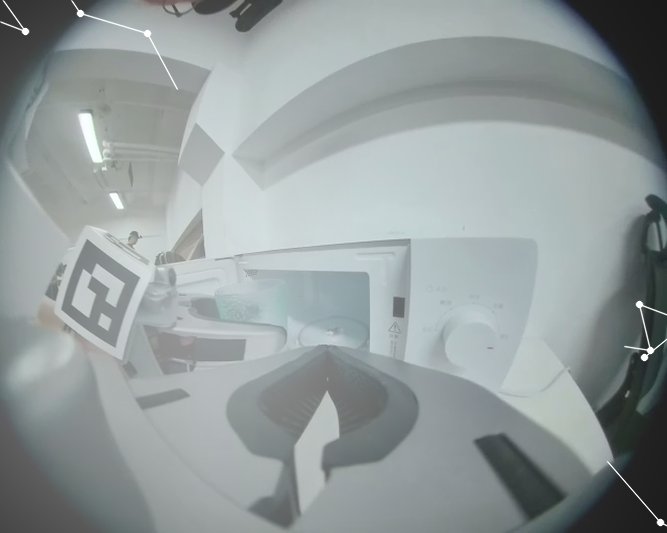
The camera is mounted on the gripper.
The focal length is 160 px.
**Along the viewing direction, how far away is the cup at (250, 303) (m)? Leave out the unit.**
0.127

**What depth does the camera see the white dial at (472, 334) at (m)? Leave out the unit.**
0.085

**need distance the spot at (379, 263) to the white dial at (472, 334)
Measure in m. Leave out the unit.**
0.099

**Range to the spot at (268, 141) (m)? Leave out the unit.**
0.504

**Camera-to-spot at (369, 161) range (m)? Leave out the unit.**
0.397

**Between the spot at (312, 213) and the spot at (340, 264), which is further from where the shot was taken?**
spot at (312, 213)

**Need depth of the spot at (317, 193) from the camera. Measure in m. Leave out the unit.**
0.507

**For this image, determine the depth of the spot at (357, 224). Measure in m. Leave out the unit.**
0.448

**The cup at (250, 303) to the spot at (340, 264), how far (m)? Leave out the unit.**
0.101

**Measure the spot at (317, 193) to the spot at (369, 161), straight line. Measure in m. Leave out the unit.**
0.199

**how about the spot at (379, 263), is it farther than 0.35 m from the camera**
no

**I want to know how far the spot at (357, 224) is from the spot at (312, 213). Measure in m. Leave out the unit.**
0.178

